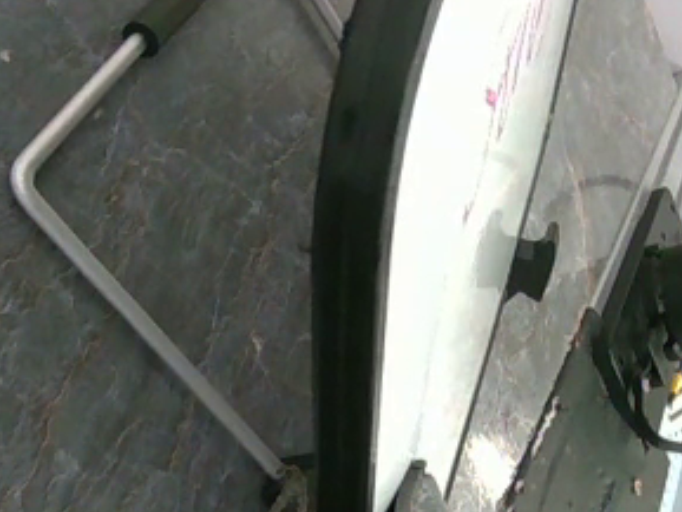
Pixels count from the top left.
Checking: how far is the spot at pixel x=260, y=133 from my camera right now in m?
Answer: 0.286 m
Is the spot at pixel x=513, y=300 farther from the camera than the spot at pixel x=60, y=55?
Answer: yes
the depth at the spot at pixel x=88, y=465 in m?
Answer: 0.204 m
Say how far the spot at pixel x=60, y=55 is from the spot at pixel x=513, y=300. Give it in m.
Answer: 0.232 m
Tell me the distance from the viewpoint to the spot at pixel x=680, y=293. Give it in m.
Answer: 0.502 m
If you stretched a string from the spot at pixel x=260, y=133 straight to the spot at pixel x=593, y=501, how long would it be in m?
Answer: 0.245 m
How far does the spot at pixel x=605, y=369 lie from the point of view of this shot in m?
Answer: 0.459 m
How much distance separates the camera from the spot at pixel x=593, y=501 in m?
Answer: 0.418 m
